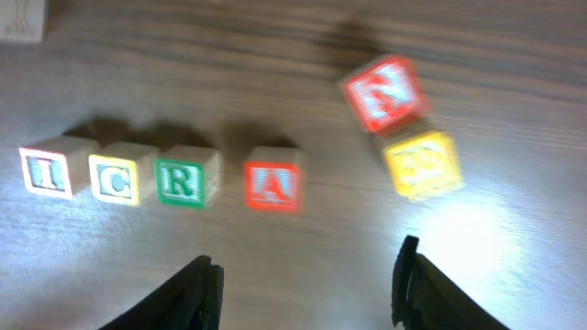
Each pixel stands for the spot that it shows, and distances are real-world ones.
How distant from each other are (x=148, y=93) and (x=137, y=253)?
13.1cm

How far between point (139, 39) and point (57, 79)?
6.6 centimetres

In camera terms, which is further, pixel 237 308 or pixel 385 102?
pixel 237 308

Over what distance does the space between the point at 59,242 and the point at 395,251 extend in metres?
0.27

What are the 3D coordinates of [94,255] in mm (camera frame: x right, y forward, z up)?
(-162, 244, -75)

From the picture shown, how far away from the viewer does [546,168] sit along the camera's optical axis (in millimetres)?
189

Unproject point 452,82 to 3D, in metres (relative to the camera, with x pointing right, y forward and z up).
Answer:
(0.097, 0.177, 0.049)

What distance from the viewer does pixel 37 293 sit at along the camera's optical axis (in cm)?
26.3

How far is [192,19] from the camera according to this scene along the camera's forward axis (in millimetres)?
177

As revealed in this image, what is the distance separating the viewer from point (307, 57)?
0.588 feet

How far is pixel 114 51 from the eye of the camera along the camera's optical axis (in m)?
0.19

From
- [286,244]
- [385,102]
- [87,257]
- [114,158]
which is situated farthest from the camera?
[87,257]

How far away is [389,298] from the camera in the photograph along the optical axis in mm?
234

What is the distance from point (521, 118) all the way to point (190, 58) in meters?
0.21

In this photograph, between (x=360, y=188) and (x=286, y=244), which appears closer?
(x=360, y=188)

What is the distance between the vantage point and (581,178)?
0.624 ft

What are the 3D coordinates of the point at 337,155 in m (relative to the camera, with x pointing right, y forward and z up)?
(0.031, 0.198, 0.006)

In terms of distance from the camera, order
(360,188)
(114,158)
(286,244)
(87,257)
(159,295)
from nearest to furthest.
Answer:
(159,295), (114,158), (360,188), (286,244), (87,257)

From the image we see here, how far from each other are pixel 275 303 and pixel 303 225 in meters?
0.08

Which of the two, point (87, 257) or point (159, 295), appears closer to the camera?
point (159, 295)

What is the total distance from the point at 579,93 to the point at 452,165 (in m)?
0.09

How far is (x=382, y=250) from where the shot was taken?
22.0 centimetres

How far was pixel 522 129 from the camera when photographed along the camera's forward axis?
0.18 meters
